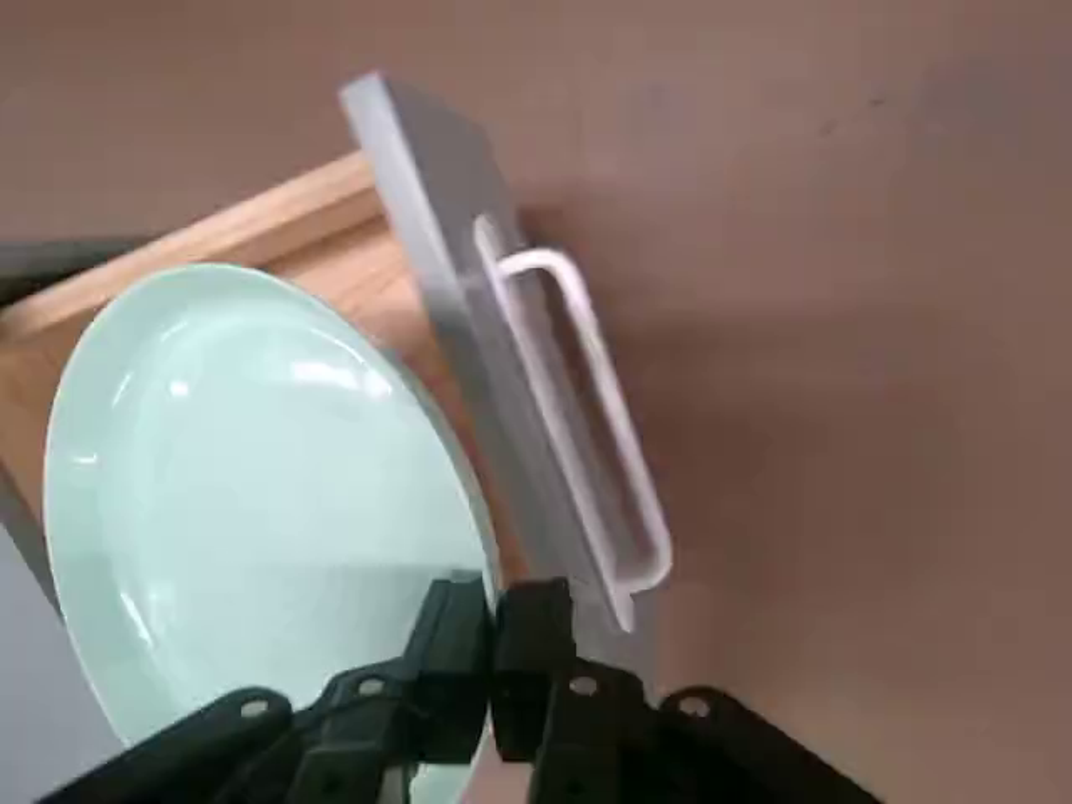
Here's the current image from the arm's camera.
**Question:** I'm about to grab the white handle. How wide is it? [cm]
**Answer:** 3.6

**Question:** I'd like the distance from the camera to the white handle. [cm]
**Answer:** 30.6

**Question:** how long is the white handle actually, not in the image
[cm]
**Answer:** 16.6

